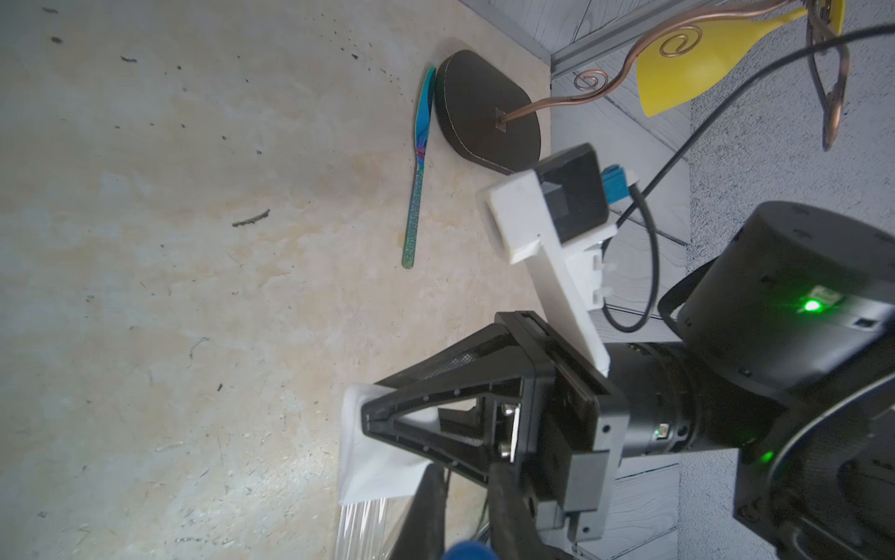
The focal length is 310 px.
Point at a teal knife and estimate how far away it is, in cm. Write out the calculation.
Location: (424, 108)
Edge pixels: (405, 268), (429, 68)
Apparent span = √((429 - 405)² + (268 - 68)²) = 201 px
True span ≈ 22.0 cm
Depth = focal length × true span / apparent span = 310 × 22.0 / 201 = 33.9 cm
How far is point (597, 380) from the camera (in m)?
0.113
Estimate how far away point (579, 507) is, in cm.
10.9
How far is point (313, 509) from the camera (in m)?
0.297
